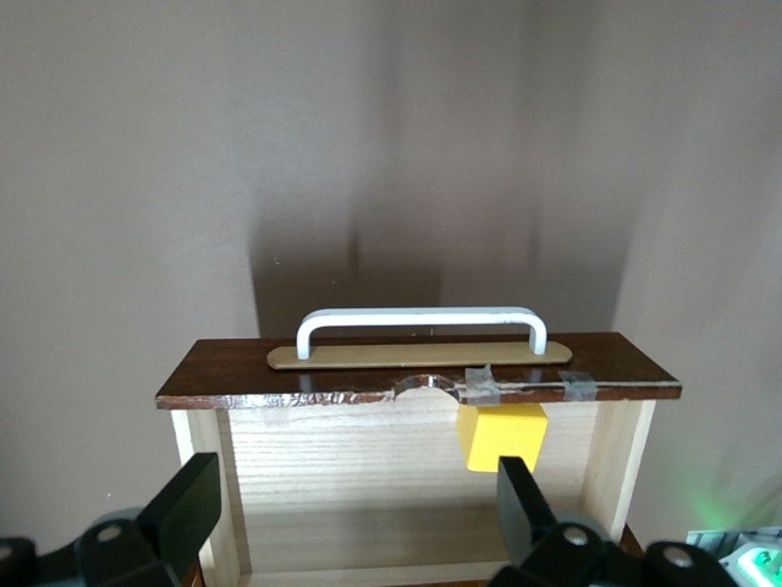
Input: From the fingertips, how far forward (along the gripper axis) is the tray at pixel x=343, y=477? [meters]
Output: 0.213
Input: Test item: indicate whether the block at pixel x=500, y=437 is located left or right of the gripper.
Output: right
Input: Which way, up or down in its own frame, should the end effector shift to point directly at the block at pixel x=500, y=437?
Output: down
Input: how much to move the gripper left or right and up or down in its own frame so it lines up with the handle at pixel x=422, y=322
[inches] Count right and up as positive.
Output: [1.2, 1.0]
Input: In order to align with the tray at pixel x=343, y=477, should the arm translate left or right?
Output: left
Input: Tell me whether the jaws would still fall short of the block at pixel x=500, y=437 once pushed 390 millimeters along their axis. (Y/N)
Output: N.
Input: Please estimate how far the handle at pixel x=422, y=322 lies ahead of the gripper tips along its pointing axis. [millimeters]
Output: 148
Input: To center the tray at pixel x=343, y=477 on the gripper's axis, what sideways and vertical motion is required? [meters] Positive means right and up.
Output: [-0.028, -0.116]
